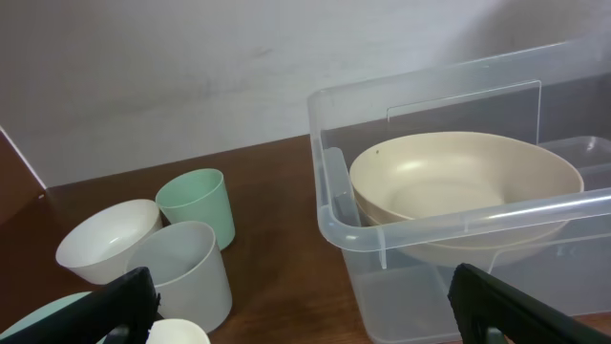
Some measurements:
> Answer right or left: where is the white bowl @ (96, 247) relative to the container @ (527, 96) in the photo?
left
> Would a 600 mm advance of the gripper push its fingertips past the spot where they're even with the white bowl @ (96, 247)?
Yes
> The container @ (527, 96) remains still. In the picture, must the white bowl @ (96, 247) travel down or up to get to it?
up
